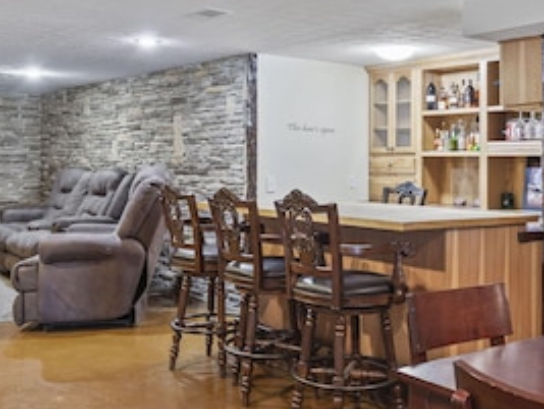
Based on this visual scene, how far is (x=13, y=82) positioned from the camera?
8.52 m

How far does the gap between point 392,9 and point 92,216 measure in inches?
166

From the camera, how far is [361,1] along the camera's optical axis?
412 centimetres

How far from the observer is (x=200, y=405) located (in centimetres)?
394

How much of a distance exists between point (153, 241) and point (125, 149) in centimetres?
219

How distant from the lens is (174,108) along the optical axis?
279 inches

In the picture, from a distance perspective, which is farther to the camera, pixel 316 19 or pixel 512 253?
pixel 316 19

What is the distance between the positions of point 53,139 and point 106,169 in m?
2.00

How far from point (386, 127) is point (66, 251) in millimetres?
2965

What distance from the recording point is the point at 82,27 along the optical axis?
5.08 metres

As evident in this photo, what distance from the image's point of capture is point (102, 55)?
20.8 ft

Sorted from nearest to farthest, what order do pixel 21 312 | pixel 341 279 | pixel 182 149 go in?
pixel 341 279, pixel 21 312, pixel 182 149

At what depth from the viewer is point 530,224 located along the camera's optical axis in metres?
4.18

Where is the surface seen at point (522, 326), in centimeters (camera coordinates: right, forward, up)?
(137, 395, -66)

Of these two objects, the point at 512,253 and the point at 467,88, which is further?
the point at 467,88

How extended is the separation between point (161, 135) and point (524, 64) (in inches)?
161

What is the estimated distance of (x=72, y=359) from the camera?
4952 millimetres

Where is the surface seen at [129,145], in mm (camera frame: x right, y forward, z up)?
(-1461, 7877, 627)

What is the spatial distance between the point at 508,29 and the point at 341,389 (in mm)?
2067

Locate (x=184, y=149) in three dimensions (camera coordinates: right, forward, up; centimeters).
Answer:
(-79, 691, 51)

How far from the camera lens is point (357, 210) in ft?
13.7

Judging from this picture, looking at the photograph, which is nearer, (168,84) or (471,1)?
(471,1)

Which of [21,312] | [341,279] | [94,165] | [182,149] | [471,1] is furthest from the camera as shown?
[94,165]
